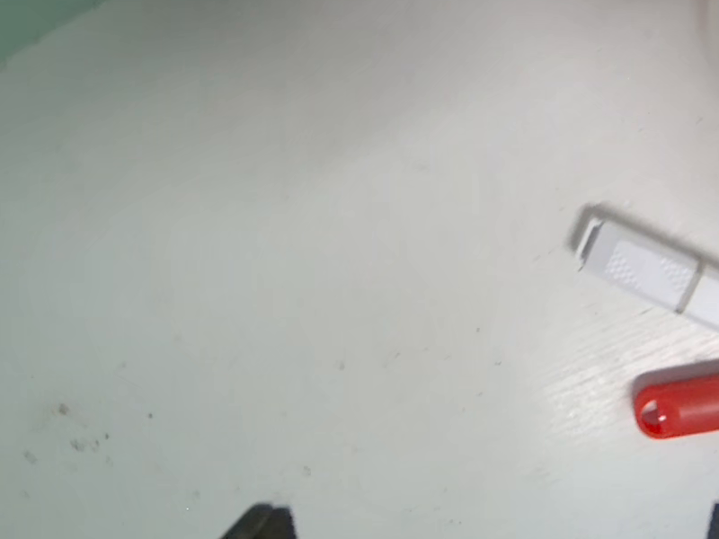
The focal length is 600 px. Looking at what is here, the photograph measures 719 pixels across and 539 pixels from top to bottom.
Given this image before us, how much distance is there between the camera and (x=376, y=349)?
0.23 meters

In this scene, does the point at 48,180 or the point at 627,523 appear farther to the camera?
the point at 48,180

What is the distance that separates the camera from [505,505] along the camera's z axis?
0.23 meters

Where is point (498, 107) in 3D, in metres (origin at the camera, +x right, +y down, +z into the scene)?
(0.045, -0.049, 0.186)

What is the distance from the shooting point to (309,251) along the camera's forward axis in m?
0.22

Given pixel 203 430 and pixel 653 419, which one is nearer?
pixel 653 419

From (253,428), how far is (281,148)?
0.10 meters

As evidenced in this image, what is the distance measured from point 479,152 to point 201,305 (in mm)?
116

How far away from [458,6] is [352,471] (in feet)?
0.54

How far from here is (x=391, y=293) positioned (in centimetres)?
21.9

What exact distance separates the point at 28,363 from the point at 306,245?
0.402 ft

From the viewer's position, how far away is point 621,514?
0.22 m

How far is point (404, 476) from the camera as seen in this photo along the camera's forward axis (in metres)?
0.24

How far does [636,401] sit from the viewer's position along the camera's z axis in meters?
0.20

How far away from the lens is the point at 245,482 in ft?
0.87

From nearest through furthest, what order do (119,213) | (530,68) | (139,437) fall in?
1. (530,68)
2. (119,213)
3. (139,437)

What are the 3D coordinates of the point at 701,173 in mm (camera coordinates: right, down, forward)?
(109, -28, 172)

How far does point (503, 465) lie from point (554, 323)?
0.187ft

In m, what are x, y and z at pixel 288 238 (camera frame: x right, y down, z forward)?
(-0.022, -0.011, 0.224)

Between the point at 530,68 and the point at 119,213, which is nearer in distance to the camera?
the point at 530,68

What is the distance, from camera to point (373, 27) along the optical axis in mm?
190

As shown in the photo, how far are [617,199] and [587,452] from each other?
90 mm

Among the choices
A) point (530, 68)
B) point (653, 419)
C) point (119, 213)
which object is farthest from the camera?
point (119, 213)
